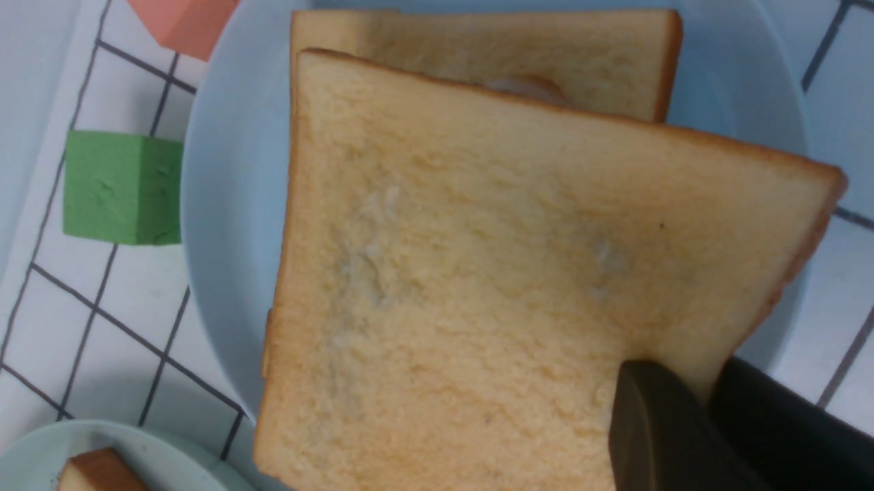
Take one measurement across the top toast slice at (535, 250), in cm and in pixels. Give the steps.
Real size ~ 9.9 cm
Edge pixels: (282, 250), (813, 250)
Size in the image = 813 - 282 = 531 px
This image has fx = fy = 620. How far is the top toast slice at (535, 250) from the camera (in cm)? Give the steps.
Depth = focal length * real size / size in the image = 620 * 9.9 / 531 = 11.6 cm
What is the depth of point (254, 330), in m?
0.216
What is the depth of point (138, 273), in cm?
25.5
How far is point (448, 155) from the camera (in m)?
0.114
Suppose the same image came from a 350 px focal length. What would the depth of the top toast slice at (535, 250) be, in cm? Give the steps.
Depth = focal length * real size / size in the image = 350 * 9.9 / 531 = 6.5 cm
